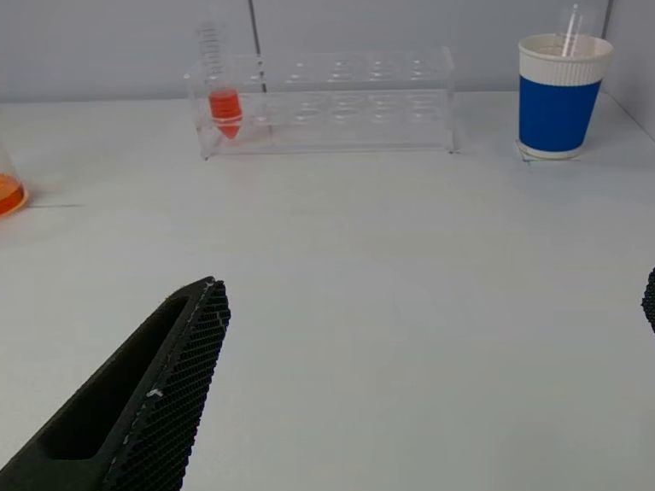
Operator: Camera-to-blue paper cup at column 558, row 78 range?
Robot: Approx. 0.450m
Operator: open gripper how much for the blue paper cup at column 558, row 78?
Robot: Approx. 0.064m
